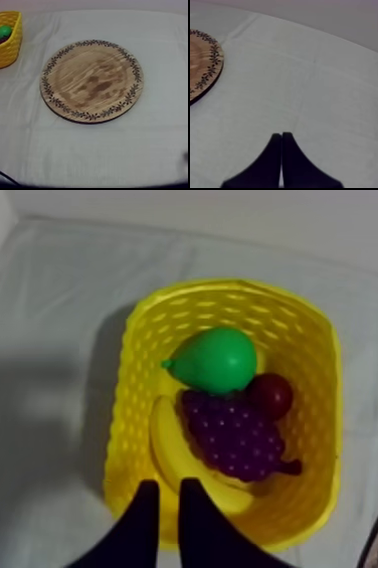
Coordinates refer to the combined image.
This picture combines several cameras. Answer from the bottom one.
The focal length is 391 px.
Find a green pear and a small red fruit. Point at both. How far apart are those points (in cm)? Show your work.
Green pear: pixel (216, 359), depth: about 37.7 cm
Small red fruit: pixel (273, 394), depth: about 37.3 cm
Offset in the image plane: about 6.7 cm
Depth offset = 37.7 - 37.3 = 0.4 cm
Distance = sqrt(offset in the image plane^2 + depth offset^2) = sqrt(6.7^2 + 0.4^2) = 6.7 cm
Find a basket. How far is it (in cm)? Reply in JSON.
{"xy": [123, 391], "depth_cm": 32.5}
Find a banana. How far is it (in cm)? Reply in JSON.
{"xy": [172, 446], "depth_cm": 38.0}
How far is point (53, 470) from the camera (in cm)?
41.4
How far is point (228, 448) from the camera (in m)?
0.357
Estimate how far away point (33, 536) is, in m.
0.395
